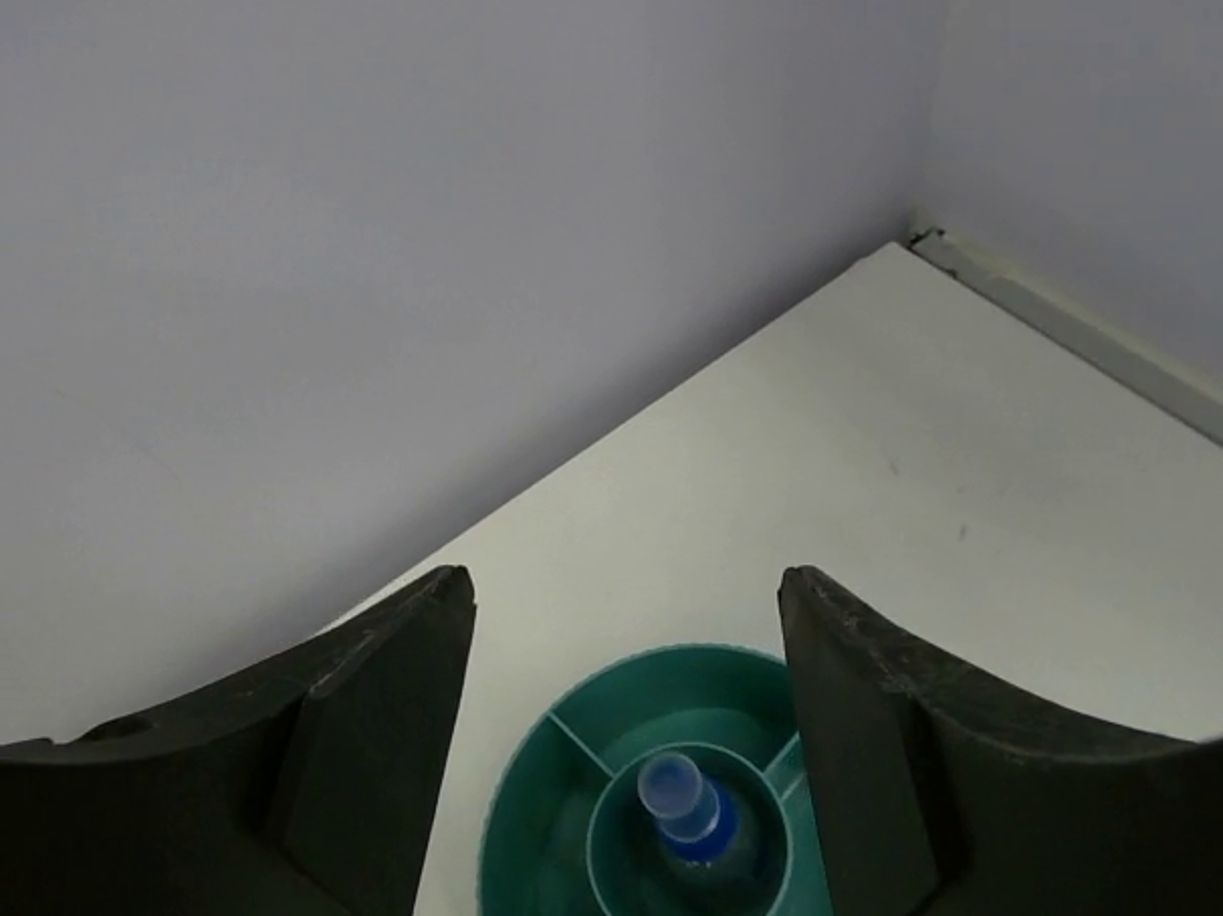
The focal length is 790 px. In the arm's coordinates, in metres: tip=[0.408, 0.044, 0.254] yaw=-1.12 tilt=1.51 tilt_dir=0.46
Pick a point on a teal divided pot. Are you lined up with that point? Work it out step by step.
Teal divided pot: at (576, 894)
Where the gripper would land if it went straight down: (679, 764)
Error right in the picture ~ -0.047 m
Error up in the picture ~ -0.024 m
Picture right, in the arm's axes = (cos(yaw), sin(yaw)) = (cos(-1.12), sin(-1.12)) = (0.436, -0.900)
Picture up, in the arm's axes = (-sin(yaw), cos(yaw)) = (0.900, 0.436)
Move = error right * picture right + error up * picture up = -0.047 * (0.436, -0.900) + (-0.024) * (0.900, 0.436) = (-0.042, 0.032) m
Target = tip + move = (0.408, 0.044) + (-0.042, 0.032) = (0.366, 0.076) m
Length of the move = sqrt((-0.042)**2 + 0.032**2) = 0.053 m
Lined up (within 0.02 m)? 0.053 >= 0.02, so no
